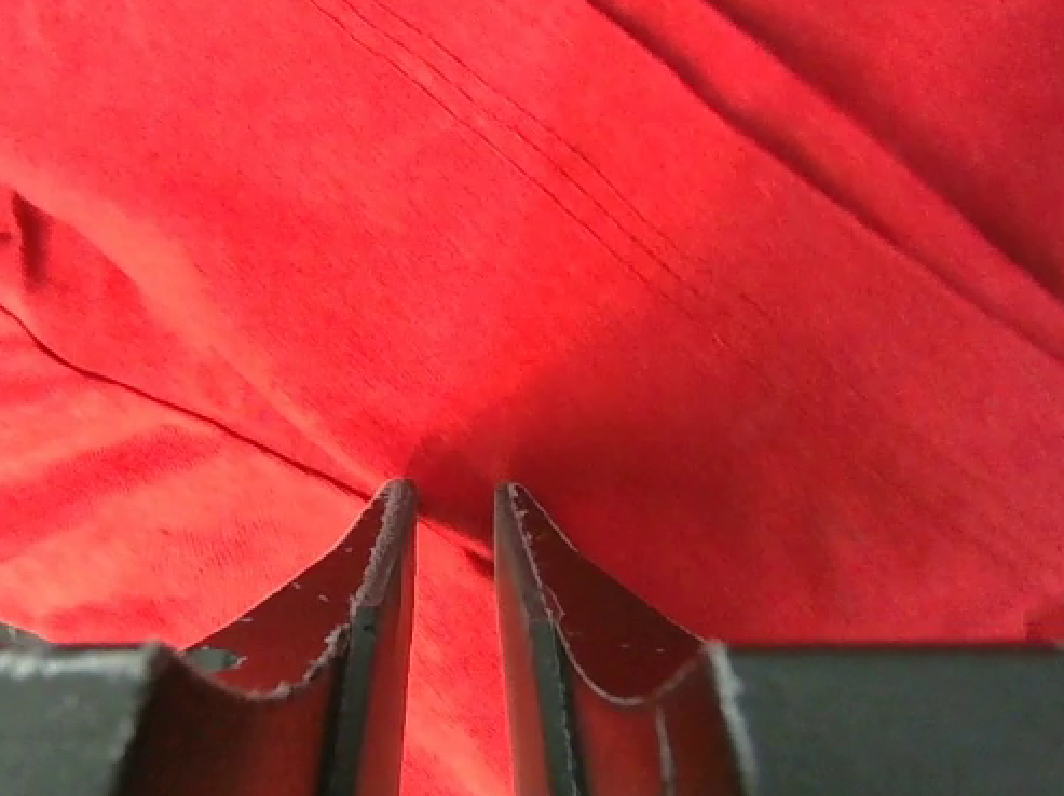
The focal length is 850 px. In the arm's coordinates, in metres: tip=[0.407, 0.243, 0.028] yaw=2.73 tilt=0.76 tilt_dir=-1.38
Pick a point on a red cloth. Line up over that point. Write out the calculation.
Red cloth: pixel (696, 201)
Going straight down, the gripper lands at: (460, 497)
Gap right in the image ≈ 0.039 m
Gap up in the image ≈ 0.052 m
Image right, in the arm's axes = (cos(yaw), sin(yaw)) = (cos(2.73), sin(2.73)) = (-0.916, 0.400)
Image up, in the arm's axes = (-sin(yaw), cos(yaw)) = (-0.400, -0.916)
Move = gap right × image right + gap up × image up = 0.039 × (-0.916, 0.400) + 0.052 × (-0.400, -0.916) = (-0.057, -0.032) m
Goal = tip + move = (0.407, 0.243) + (-0.057, -0.032) = (0.350, 0.211) m
Distance to move = √((-0.057)² + (-0.032)²) = 0.065 m
Lined up before moving (within 0.02 m)? 0.065 ≥ 0.02, so no
